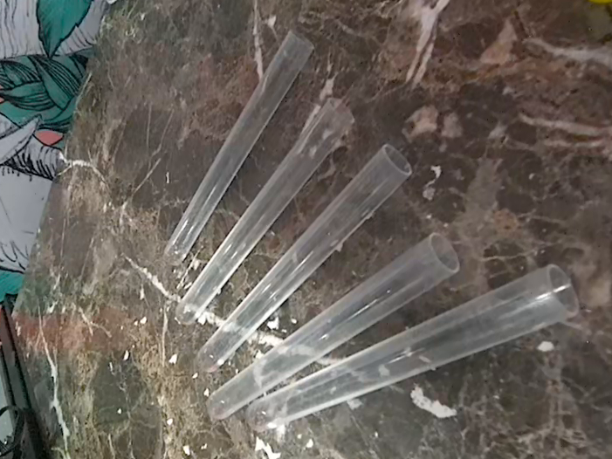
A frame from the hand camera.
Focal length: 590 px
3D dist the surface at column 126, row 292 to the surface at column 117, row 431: 9 centimeters
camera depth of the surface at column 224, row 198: 35 centimeters
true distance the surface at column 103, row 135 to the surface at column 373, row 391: 40 centimeters
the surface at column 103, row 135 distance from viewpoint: 53 centimeters
